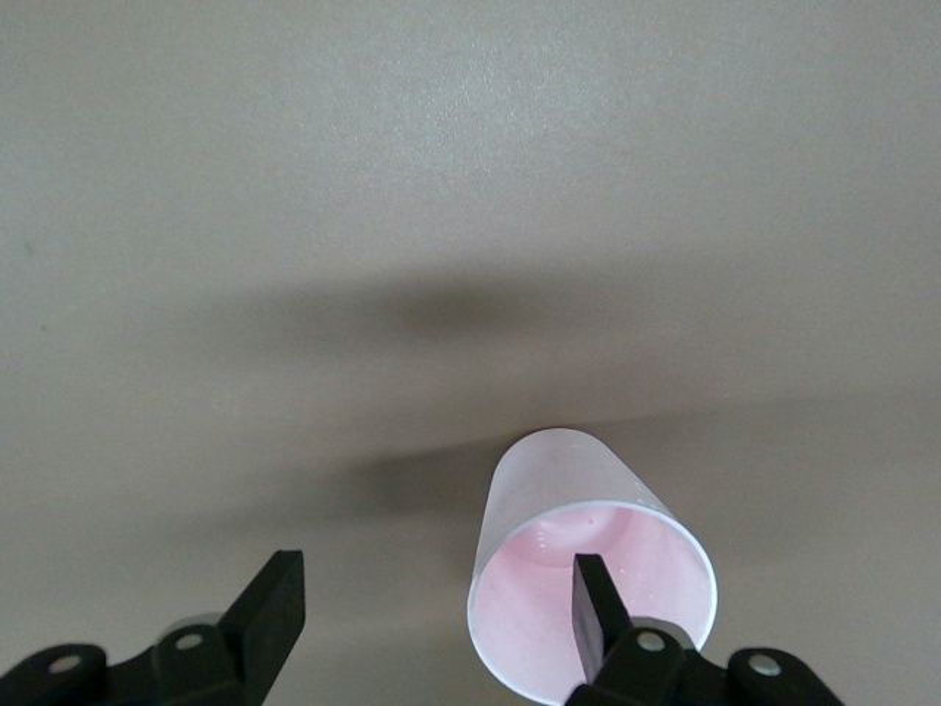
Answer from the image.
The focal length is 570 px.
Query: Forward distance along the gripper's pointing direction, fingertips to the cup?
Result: 8mm
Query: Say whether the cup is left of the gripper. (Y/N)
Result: N
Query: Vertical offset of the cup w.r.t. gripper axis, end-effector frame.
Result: up by 20mm
